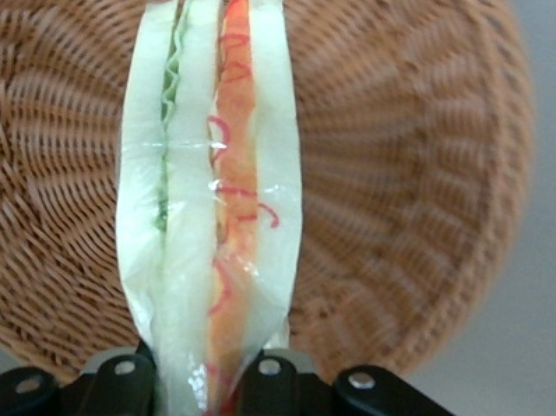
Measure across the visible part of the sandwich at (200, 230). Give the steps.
Physical size ≈ 4.5 cm
Edge pixels: (116, 230), (301, 230)
Size in pixels = 301 - 116 = 185 px
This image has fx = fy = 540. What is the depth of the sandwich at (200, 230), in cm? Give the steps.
Distance = focal length * physical size / size in pixels = 540 * 4.5 / 185 = 13.1 cm
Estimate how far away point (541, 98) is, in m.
0.279
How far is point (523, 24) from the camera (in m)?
0.270
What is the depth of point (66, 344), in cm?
29.0
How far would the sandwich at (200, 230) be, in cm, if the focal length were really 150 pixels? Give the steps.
Distance = focal length * physical size / size in pixels = 150 * 4.5 / 185 = 3.6 cm
